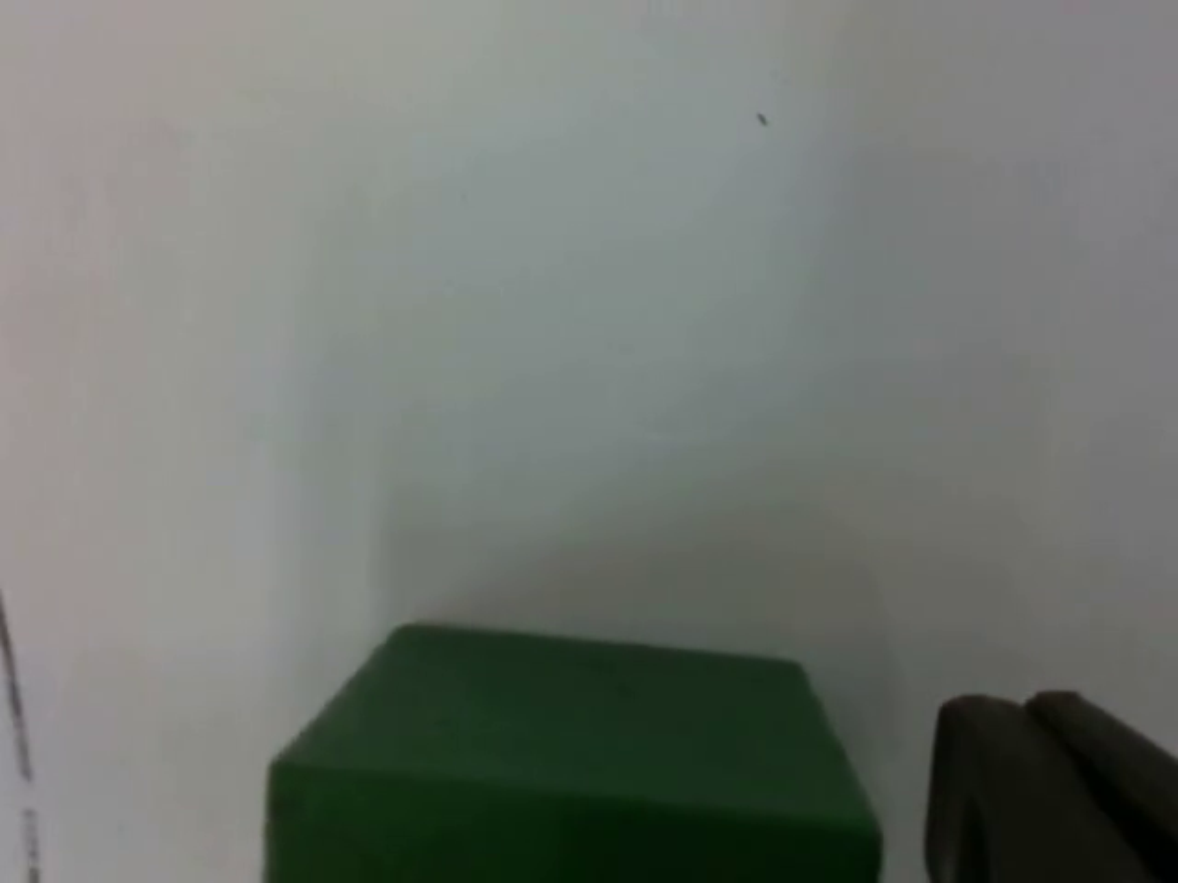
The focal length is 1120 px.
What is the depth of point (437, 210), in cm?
14.2
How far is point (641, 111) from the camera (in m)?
0.14
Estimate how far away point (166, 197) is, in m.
0.14
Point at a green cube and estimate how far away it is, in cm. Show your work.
Pixel: (569, 760)
Edge pixels: (280, 754), (843, 754)
Size in the image = 843 - 280 = 563 px
Real size ≈ 5.3 cm
Depth = focal length · real size / size in the image = 1120 · 5.3 / 563 = 10.5 cm
